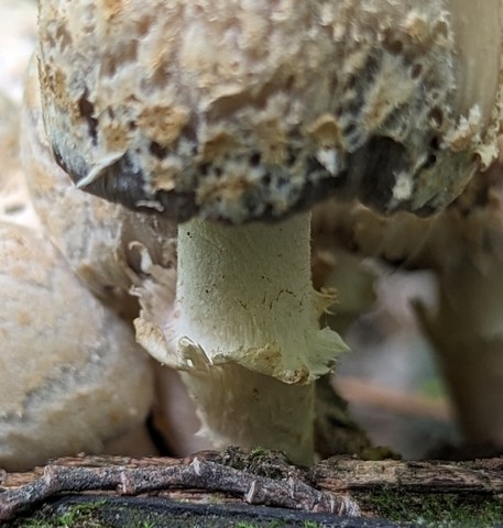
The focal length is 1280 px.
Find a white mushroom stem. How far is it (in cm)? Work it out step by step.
Position in the image: (249, 333)
Endpoints: (233, 226), (266, 446)
Apparent size = √((266 − 233)² + (446 − 226)²) = 222 px
Physical size ≈ 3.7 cm
Depth = focal length × physical size / apparent size = 1280 × 3.7 / 222 = 21.3 cm
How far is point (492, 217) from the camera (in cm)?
25.1
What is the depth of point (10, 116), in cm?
29.1
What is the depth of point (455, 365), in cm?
29.7
